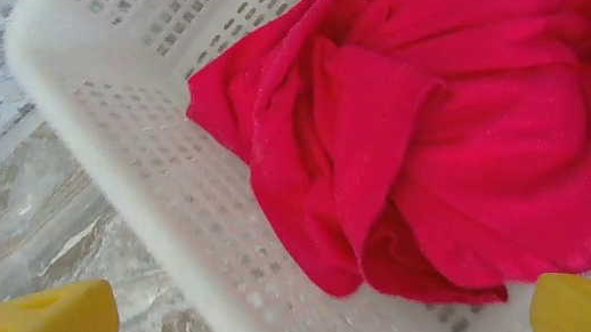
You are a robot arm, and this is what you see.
Query: Could you tell me how far to the left or right the red t-shirt at [444, 107] is from the fingers? Report lengths in cm. Format: JSON Use signs: + is right.
Result: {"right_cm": 4.9}
Query: Is the white lattice basket at [90, 84] less than 16 centimetres from the gripper's fingertips? Format: JSON
Result: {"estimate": false}
Query: What's the approach-axis offset to the red t-shirt at [444, 107] from the fingertips? Report lengths in cm. Format: JSON
Result: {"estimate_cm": 9.6}
